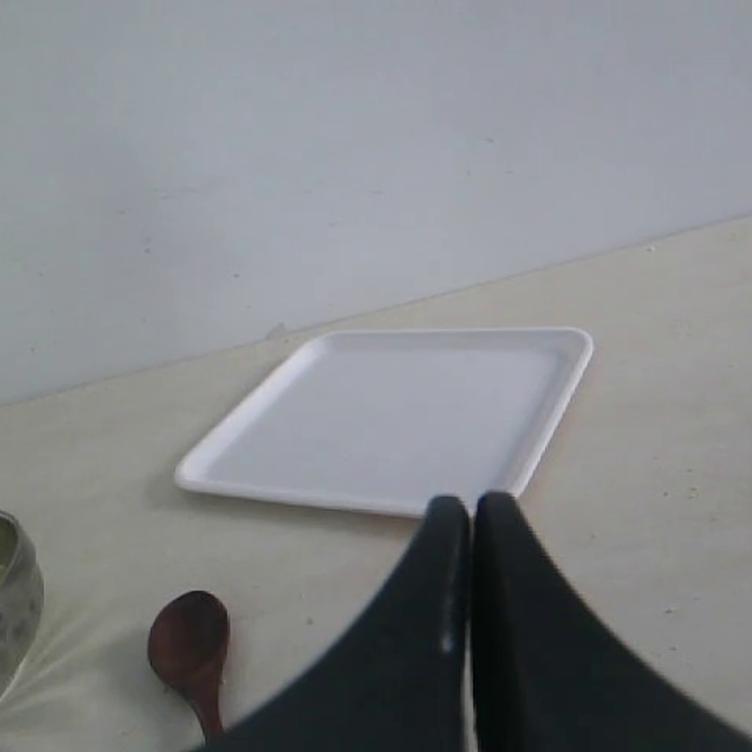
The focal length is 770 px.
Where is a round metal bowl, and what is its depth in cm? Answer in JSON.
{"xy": [10, 611], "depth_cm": 39.5}
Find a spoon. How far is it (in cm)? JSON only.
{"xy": [190, 630], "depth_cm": 39.2}
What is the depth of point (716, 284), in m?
0.590
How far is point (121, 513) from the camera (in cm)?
52.6
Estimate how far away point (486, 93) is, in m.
0.612
